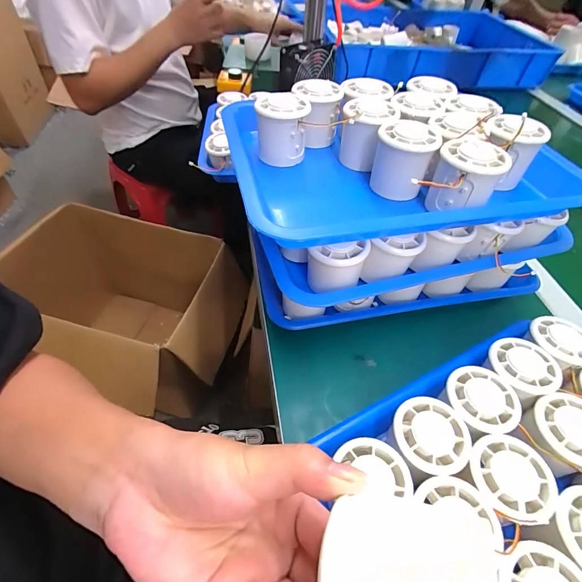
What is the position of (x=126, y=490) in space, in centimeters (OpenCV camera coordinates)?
(-8.5, 10.3, 17.6)

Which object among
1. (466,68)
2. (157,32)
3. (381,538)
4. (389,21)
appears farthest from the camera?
(389,21)

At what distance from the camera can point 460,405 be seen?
0.279m

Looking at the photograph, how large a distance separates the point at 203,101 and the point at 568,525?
1.246m

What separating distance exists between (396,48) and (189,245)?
72.4cm

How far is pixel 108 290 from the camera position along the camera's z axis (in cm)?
111.4

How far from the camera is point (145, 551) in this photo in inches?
6.41

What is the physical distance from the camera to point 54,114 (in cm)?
195.9

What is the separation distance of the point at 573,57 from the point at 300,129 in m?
1.261

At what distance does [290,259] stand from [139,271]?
0.845 m

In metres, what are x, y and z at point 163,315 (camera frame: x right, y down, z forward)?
(-0.466, 0.090, 1.246)

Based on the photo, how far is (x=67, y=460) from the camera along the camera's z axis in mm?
204

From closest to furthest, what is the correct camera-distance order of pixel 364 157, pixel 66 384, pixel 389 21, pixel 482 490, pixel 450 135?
pixel 482 490, pixel 66 384, pixel 450 135, pixel 364 157, pixel 389 21

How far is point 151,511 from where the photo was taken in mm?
169

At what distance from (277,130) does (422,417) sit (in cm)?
29.6

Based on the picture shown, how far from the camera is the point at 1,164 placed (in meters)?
1.434

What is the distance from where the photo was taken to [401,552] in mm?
132

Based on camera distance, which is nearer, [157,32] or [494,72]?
[157,32]

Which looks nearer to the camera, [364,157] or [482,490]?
[482,490]

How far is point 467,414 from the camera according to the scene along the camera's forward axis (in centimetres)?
27.3

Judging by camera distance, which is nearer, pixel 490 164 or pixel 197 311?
pixel 490 164

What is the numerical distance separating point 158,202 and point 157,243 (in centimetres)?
32.3

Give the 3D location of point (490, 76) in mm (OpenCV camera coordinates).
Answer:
(541, -581, 926)
